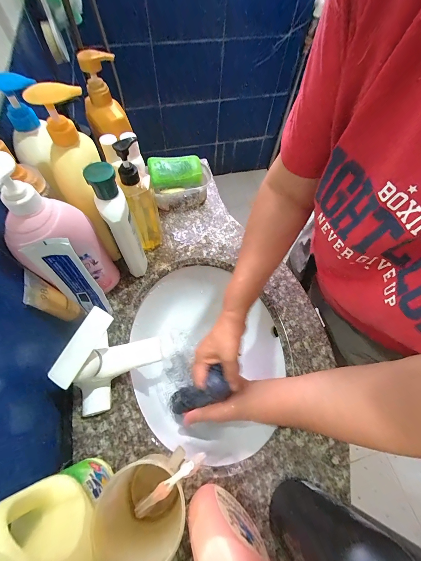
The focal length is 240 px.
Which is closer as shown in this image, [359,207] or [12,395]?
[359,207]

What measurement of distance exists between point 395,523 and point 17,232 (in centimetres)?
150.7

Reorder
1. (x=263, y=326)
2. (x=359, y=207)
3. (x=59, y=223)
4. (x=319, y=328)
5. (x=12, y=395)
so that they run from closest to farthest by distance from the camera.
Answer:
(x=359, y=207) < (x=59, y=223) < (x=12, y=395) < (x=319, y=328) < (x=263, y=326)

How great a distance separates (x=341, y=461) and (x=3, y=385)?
0.51 m

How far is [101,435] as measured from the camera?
1.190ft

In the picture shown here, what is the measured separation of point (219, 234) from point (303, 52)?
129.1 cm

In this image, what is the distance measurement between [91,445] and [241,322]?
0.29 m

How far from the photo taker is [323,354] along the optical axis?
0.43 meters

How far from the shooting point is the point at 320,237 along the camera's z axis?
320mm

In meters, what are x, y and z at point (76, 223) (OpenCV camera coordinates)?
(-0.183, -0.078, 0.327)

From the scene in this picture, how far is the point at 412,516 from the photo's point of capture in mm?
926

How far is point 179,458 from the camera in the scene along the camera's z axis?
0.909ft

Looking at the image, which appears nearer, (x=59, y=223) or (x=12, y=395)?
(x=59, y=223)

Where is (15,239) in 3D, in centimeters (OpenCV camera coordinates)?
(-23.8, -5.0, 29.2)

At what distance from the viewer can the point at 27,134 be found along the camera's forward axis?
34.8 cm

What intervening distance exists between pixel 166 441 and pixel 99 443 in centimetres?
12.5

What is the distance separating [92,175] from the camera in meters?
0.30

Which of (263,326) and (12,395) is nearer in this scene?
(12,395)

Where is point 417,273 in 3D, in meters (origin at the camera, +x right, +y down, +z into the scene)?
(0.192, -0.007, 0.221)

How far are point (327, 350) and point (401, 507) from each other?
42.75 inches

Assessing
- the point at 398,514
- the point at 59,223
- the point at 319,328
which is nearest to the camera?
the point at 59,223

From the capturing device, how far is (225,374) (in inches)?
14.55

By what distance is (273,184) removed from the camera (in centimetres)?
34.6
